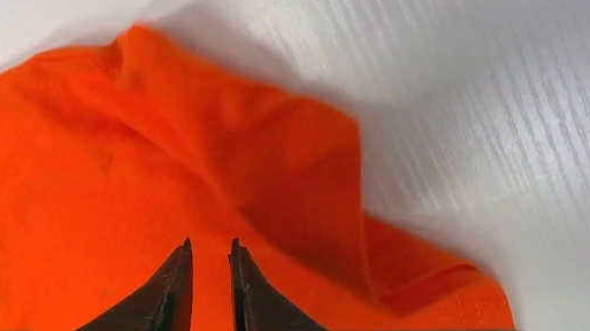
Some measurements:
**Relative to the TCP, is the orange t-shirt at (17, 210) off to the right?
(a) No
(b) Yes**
a

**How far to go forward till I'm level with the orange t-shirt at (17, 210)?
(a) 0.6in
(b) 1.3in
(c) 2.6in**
c

